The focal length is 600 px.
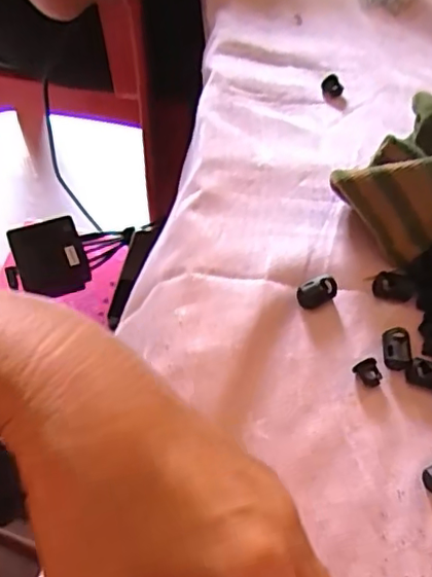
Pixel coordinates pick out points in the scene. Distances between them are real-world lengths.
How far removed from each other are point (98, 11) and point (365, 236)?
0.325 metres

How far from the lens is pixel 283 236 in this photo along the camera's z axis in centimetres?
34.9

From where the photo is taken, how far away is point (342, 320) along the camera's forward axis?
32.1 cm

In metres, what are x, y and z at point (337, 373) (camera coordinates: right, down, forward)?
(0.061, 0.045, 0.302)

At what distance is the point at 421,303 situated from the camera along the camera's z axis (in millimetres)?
324

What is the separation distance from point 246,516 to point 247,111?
296 mm

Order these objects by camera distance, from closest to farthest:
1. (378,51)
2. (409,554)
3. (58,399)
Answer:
(58,399) < (409,554) < (378,51)

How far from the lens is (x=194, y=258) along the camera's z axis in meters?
0.331

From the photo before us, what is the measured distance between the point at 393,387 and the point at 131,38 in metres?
0.423

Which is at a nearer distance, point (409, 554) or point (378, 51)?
point (409, 554)

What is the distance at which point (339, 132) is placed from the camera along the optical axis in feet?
1.316

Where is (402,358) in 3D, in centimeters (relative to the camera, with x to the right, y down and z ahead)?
(9.3, 3.7, 30.2)

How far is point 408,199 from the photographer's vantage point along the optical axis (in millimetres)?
324

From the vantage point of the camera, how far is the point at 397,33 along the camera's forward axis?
1.539ft

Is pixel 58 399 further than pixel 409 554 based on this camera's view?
No

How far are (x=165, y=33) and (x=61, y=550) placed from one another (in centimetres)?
51.3

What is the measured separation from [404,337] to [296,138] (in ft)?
0.501

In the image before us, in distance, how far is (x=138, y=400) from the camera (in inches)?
6.96

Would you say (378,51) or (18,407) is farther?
(378,51)

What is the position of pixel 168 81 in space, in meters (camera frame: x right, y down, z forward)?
(-0.051, -0.207, 0.646)

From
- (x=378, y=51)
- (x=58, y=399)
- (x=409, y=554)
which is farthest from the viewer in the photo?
(x=378, y=51)

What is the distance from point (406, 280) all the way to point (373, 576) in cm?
15.2

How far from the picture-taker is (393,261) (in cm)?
33.3
